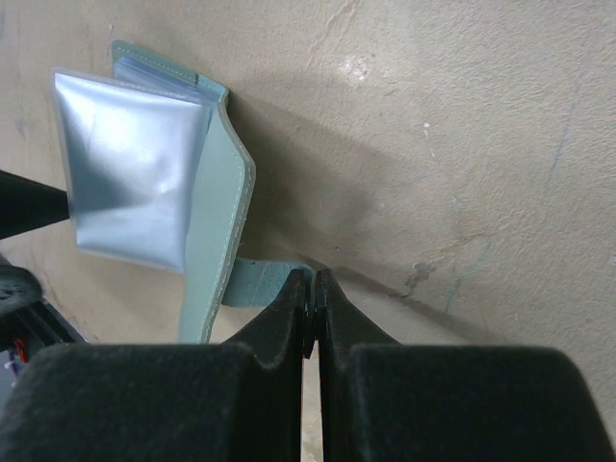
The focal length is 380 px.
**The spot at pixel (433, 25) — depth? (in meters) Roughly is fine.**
Somewhere near 0.11 meters.

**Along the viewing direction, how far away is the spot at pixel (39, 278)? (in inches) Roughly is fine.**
15 inches.

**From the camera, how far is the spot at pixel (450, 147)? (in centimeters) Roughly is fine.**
Roughly 12 centimeters from the viewpoint.

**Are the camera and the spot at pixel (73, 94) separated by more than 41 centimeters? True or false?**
False

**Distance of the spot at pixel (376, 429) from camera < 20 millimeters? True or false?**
False

